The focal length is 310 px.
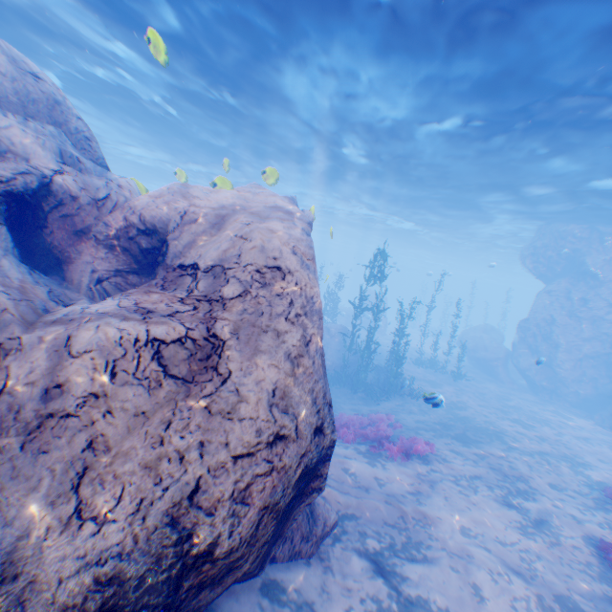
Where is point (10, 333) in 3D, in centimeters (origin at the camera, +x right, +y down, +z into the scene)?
(-359, 33, 371)

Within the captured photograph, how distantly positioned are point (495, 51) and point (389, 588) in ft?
45.0

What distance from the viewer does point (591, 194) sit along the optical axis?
674 inches

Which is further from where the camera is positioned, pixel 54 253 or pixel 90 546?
pixel 54 253

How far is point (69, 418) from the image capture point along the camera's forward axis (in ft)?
10.5

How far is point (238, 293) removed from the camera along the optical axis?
4.39 meters

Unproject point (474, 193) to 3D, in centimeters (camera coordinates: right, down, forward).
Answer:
(1147, -764, 2080)

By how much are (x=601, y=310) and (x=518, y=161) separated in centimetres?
1310

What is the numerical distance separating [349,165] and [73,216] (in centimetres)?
1869

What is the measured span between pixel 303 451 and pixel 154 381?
2.01 metres

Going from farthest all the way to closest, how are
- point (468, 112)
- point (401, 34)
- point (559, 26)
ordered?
point (468, 112) → point (401, 34) → point (559, 26)

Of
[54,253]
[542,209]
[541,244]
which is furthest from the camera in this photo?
[541,244]

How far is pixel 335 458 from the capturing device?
8.95 metres

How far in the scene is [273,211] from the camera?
573cm

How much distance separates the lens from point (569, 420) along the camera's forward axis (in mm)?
17797

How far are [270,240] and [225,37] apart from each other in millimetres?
10914

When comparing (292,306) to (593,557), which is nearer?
(292,306)

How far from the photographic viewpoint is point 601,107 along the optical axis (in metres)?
10.4

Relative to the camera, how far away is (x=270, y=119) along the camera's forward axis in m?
16.4

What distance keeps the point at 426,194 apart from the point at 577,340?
14.6m

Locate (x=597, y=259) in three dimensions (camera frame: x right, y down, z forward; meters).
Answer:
(19.83, -3.16, 20.84)

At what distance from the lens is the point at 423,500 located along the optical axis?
26.3ft
